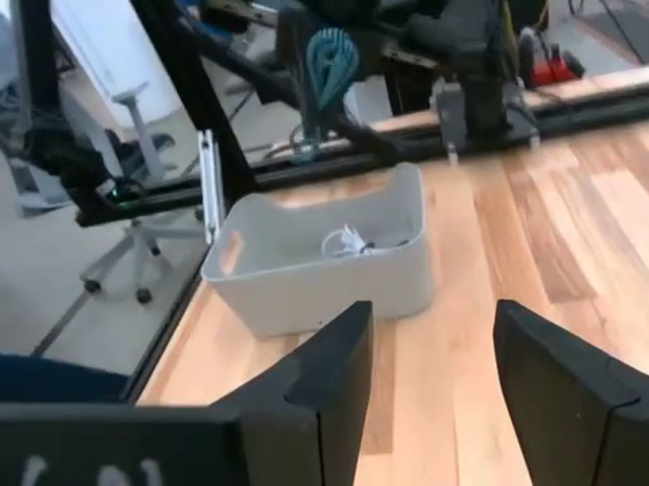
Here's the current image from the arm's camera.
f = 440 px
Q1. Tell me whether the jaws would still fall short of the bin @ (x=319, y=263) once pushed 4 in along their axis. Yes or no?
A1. yes

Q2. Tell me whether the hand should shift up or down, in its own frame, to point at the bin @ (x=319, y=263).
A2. down

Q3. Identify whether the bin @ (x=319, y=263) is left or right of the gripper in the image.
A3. left

